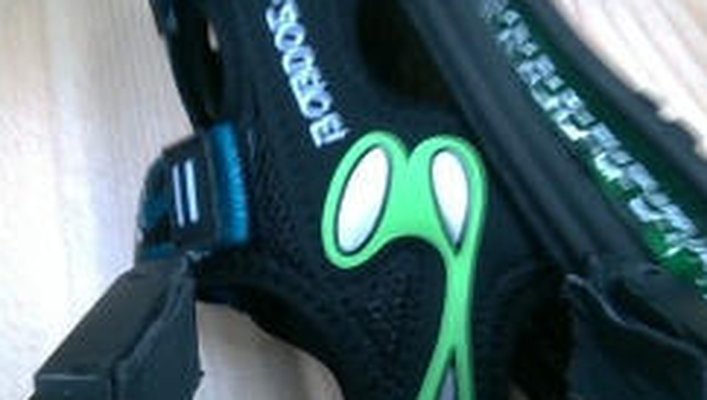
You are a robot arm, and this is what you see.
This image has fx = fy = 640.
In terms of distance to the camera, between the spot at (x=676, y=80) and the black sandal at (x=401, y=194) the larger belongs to the spot at (x=676, y=80).
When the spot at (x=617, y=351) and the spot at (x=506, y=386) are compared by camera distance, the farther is the spot at (x=506, y=386).
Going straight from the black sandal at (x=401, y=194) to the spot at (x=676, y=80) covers fifteen centimetres.
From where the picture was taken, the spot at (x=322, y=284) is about ten centimetres away.
